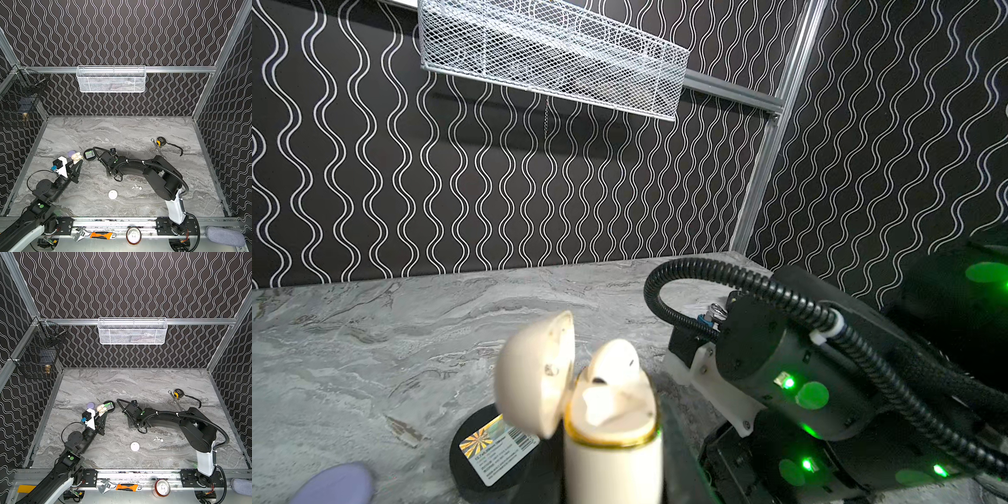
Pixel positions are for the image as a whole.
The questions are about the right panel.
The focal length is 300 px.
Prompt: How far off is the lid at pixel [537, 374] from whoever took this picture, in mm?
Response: It's 70 mm away.

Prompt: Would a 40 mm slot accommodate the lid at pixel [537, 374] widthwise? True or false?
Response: true

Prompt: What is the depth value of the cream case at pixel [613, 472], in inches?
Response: Its depth is about 2 in.

